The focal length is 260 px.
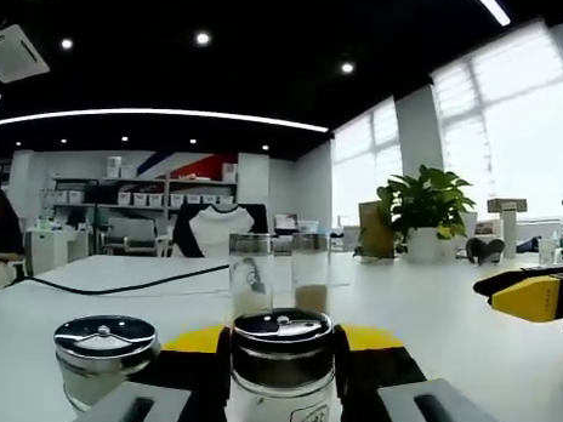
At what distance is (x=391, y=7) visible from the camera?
175.1cm

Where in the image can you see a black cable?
[102,292]

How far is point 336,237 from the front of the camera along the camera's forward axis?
11.507ft

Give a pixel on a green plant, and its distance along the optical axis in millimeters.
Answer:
(422, 209), 823 millimeters

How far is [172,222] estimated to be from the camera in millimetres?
4687

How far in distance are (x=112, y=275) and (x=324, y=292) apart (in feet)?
1.719

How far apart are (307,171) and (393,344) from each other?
17.854 ft

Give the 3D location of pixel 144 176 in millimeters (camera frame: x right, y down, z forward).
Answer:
(-2857, -729, 4770)

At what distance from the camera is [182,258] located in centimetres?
97.8

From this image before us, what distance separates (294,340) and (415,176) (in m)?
3.066

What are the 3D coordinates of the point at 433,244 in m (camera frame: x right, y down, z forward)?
(0.532, 0.115, 0.773)

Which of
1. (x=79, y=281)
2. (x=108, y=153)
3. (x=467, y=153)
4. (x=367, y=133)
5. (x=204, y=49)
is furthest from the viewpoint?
(x=108, y=153)

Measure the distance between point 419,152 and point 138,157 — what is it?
5164 millimetres

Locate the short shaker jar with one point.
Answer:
(107, 358)

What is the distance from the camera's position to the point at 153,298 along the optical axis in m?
0.393

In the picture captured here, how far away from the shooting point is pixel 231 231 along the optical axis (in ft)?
3.934

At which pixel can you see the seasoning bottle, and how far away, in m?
(280, 404), 0.085 m

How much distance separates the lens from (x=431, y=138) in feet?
7.972

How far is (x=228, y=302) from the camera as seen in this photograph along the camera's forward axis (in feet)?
1.370

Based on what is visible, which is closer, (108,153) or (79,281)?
(79,281)

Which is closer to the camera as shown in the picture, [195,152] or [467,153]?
[467,153]
